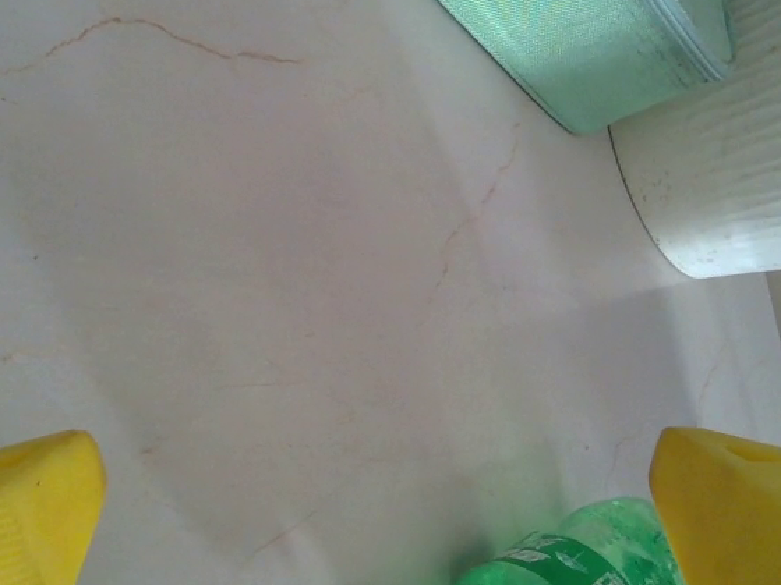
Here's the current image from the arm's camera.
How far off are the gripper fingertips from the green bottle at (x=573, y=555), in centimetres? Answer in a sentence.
That's about 13.9 centimetres.
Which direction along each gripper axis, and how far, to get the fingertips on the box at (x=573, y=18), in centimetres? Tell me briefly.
10.2 centimetres right, 6.0 centimetres up and 23.4 centimetres forward, gripper frame.
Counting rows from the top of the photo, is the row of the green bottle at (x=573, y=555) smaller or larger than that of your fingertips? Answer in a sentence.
The row number is larger for the green bottle at (x=573, y=555).
